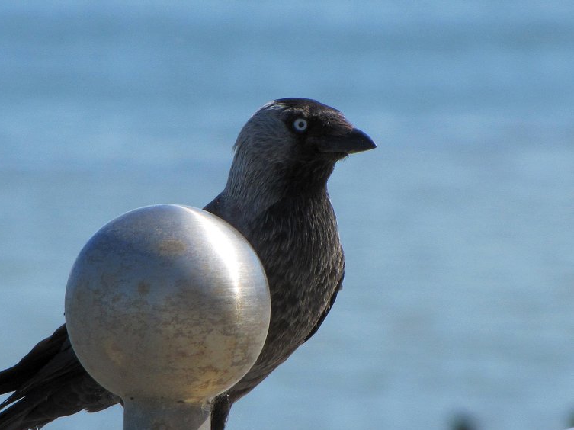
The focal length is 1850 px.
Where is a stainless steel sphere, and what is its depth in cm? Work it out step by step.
Position in the image: (168, 306)
Opposite edges: (65, 307), (270, 304)
Size in pixels = √((270 - 65)² + (307 - 304)²) = 205 px
Actual size ≈ 12.0 cm
Distance from the camera = focal length · actual size / size in pixels = 1850 · 12.0 / 205 = 108.3 cm
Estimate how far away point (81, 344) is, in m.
1.093
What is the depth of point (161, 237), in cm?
108.3
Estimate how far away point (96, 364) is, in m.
1.096
